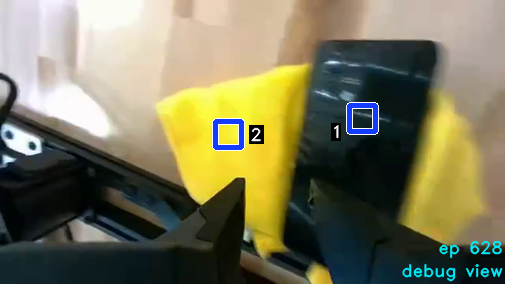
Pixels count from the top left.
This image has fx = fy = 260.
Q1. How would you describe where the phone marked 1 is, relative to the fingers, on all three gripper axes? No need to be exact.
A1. 5 centimetres to the right, 2 centimetres up and 3 centimetres forward to reach the phone marked 1.

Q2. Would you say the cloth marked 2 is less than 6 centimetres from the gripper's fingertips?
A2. Nope.

